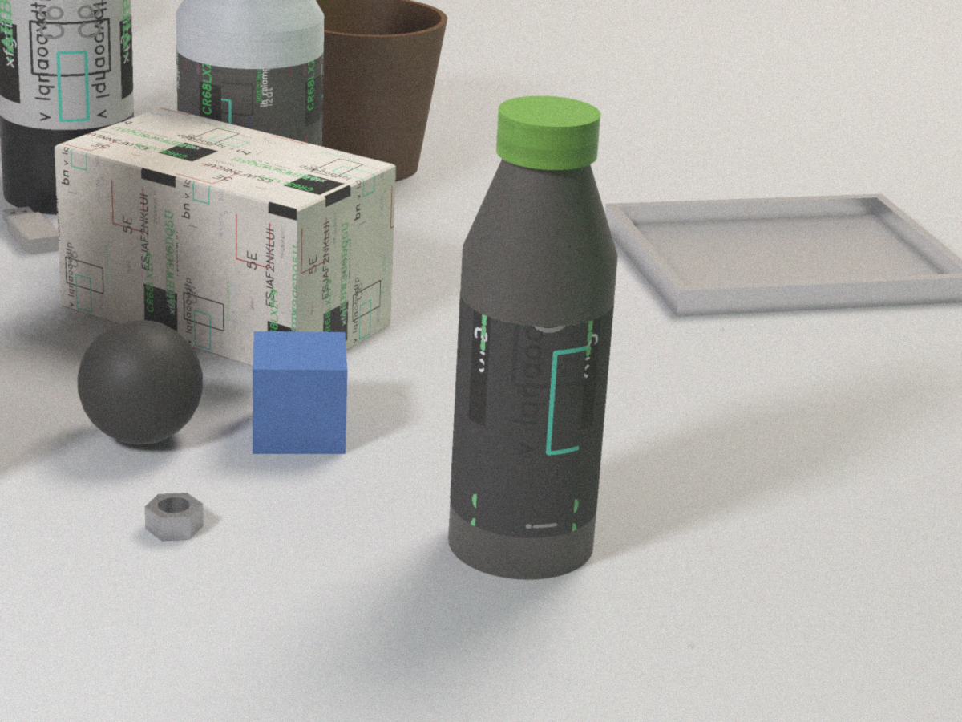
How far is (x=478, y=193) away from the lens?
3.074 ft

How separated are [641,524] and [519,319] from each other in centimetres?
10.6

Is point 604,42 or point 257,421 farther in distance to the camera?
point 604,42

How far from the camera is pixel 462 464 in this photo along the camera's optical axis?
24.04 inches

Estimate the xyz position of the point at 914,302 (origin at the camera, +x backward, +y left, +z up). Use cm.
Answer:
(-83.6, -18.4, 2.5)

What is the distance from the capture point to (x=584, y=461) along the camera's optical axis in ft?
1.985

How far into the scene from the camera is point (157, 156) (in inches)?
29.71

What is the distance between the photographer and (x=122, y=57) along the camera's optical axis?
872 millimetres

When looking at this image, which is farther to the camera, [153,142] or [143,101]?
[143,101]

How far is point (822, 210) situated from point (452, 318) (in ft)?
0.714

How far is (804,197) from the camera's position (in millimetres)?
920

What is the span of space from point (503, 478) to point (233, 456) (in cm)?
12.2

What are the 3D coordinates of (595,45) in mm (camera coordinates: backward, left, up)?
(-1189, -69, 190)

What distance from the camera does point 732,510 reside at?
2.173 ft

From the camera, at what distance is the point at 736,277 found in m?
0.847

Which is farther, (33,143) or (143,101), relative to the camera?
(143,101)

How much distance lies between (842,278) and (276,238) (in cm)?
25.2
